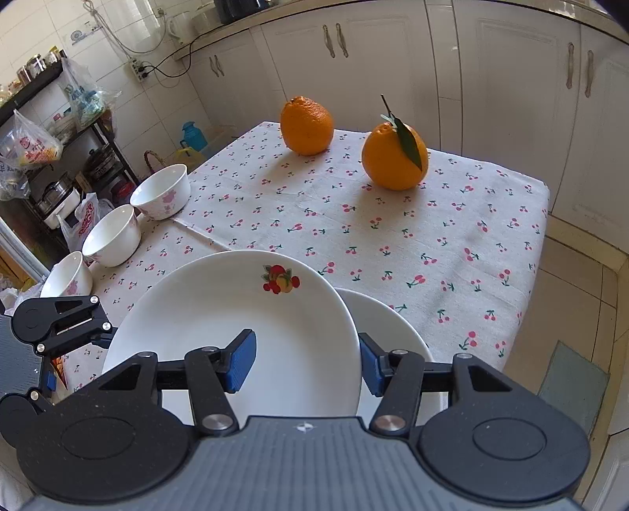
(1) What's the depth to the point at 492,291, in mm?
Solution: around 223 mm
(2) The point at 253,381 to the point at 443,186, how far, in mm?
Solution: around 305 mm
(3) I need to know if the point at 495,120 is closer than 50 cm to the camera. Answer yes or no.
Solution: no
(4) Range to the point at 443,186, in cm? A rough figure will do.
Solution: around 32 cm
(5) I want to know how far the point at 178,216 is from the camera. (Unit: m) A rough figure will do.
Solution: around 0.43 m
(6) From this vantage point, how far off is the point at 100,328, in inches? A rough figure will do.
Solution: around 7 in
